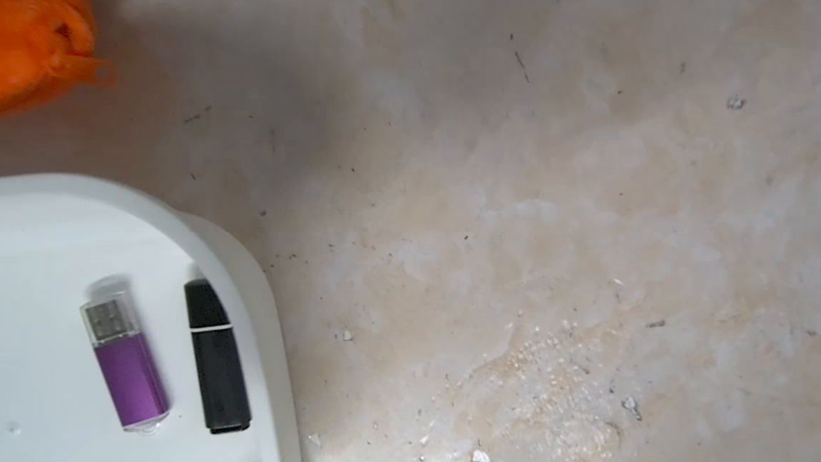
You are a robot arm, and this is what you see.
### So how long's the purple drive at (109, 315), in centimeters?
5 cm

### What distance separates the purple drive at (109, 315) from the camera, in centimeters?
19 cm

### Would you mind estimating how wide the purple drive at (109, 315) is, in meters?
0.02 m

